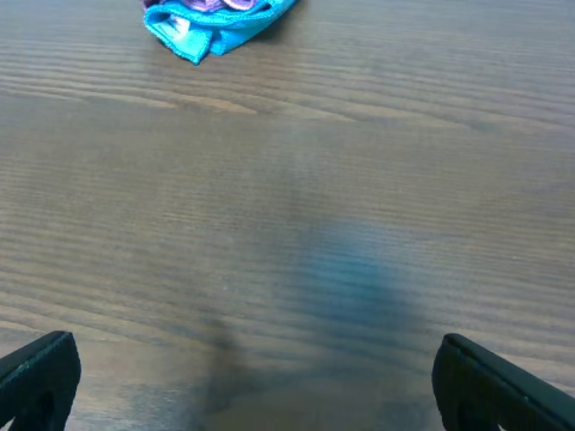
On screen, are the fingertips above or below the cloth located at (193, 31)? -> below
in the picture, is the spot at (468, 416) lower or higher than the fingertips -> lower
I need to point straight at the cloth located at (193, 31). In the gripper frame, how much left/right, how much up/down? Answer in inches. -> left 2.0 inches / up 2.7 inches
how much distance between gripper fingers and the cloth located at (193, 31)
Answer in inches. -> 11.9 inches
